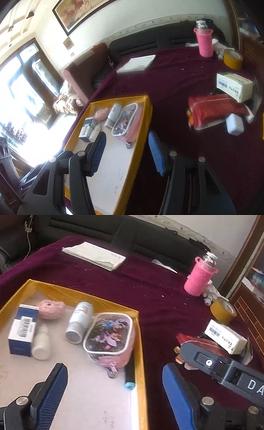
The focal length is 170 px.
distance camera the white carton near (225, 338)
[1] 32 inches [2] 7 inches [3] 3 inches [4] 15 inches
[4] 15 inches
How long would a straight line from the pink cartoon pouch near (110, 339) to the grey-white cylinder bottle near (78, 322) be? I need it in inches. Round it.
2 inches
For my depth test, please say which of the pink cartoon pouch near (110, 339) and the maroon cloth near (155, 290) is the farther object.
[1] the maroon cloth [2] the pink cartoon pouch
[1] the maroon cloth
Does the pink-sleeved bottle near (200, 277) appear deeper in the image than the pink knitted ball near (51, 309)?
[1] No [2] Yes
[2] Yes
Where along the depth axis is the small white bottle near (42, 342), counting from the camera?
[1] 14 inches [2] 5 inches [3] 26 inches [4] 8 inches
[4] 8 inches
